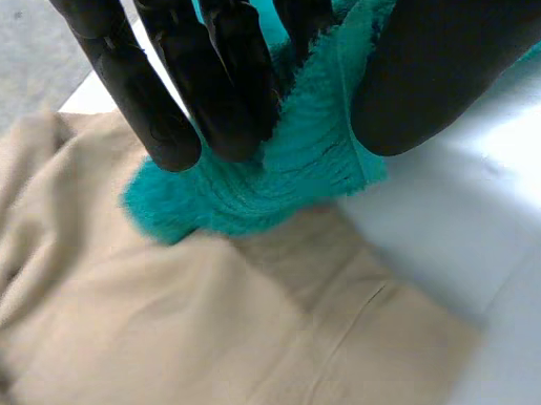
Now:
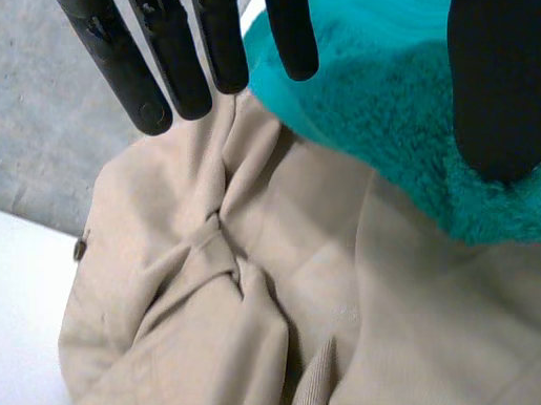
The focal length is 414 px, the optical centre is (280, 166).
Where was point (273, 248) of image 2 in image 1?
[34, 382]
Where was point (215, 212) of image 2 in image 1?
out of view
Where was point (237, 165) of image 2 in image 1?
[22, 273]
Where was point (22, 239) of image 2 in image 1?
out of view
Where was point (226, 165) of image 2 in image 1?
[12, 268]
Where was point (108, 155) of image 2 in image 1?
out of view
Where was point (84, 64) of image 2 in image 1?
out of view
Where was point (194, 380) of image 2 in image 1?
out of view
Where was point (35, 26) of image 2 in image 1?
out of view
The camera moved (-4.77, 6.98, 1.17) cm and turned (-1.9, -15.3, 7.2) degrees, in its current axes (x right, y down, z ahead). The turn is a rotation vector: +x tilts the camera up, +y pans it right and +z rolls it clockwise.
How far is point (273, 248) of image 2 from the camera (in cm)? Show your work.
In image 1: (34, 382)
Lens distortion: small
With the camera's turn undone = (34, 382) rotated by (1.9, 15.3, -7.2) degrees = (192, 363)
Shift in y = 363 - 248 = 115 px
Pixels from centre = 363 - 166 = 197 px
Depth = (focal length · move down - pixels from centre · move ahead) / shift = (414 · 6.98 - 197 · 1.17) / 115 = (2889.72 - 230.49) / 115 = 2659.23 / 115 = 23.1 cm
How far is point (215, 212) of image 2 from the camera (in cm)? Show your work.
In image 1: out of view, so can't triangulate
Depth by eye ≈ 24.6 cm
